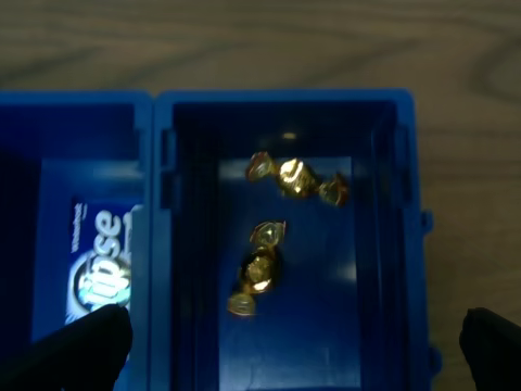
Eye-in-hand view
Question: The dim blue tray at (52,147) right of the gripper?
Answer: No.

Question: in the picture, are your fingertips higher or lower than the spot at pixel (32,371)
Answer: Higher.

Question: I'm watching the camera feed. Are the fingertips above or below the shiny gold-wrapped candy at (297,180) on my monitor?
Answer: Below.

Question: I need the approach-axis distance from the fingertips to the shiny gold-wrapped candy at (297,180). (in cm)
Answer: ~11.5cm.

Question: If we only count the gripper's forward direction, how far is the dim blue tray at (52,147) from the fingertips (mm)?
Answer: ~94mm.

